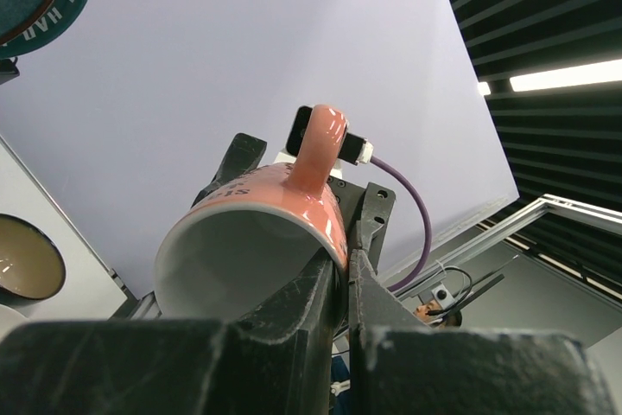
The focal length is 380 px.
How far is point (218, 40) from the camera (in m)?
0.742
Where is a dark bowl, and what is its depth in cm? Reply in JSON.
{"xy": [22, 256], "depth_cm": 49.7}
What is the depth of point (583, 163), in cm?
301.8
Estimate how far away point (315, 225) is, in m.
0.122
